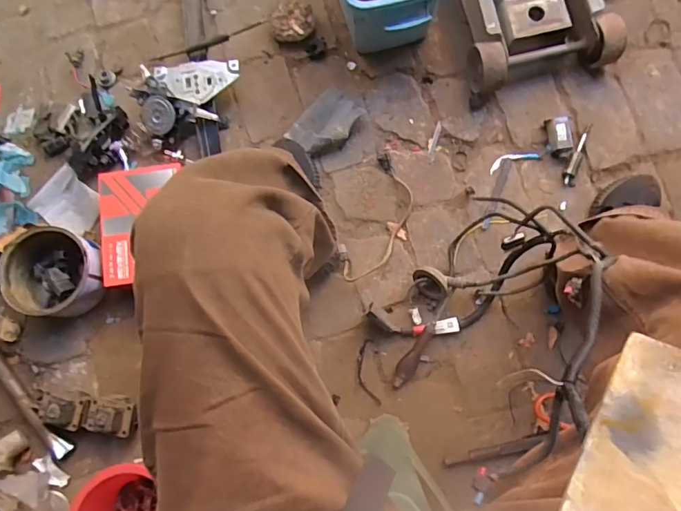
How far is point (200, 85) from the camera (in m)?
0.91
